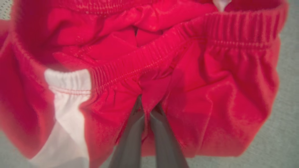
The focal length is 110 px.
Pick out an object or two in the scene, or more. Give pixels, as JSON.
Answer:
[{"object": "garment", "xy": [210, 93]}]

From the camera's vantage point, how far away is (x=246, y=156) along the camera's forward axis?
10.6cm

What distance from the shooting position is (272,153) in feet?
0.337

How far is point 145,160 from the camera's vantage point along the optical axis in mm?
109

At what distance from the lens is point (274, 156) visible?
4.03 inches
